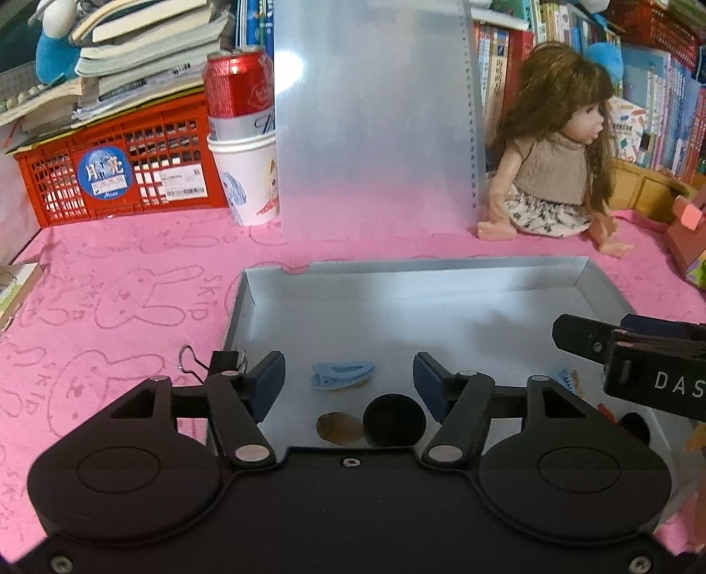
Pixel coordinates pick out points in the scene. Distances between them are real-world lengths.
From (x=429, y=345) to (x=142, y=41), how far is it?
0.41 metres

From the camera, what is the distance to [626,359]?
3.61 inches

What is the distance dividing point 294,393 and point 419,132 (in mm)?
277

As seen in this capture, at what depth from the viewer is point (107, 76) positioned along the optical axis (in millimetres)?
247

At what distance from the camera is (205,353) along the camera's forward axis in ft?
0.68

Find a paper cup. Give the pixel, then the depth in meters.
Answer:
(250, 180), 0.304 meters

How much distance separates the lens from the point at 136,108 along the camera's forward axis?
275 mm

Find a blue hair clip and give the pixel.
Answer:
(343, 375)

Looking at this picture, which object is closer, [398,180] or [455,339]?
[455,339]

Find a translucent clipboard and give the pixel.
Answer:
(375, 110)

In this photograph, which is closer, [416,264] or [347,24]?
[416,264]

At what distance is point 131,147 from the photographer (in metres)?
0.32

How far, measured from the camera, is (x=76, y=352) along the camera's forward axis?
195mm

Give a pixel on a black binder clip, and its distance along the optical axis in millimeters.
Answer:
(194, 365), 199 millimeters

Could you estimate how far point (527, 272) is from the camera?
0.25 meters

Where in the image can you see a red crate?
(115, 171)

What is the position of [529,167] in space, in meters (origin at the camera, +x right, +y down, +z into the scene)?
(0.205, -0.127, 0.322)

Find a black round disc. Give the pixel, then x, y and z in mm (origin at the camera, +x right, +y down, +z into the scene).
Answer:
(394,419), at (23, 75, 163)

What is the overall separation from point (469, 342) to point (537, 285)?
97 mm

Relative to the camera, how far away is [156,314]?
0.23 metres

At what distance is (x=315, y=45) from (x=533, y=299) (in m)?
0.32

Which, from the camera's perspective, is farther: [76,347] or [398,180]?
[398,180]

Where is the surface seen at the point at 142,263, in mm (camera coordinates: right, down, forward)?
(-209, -14, 284)
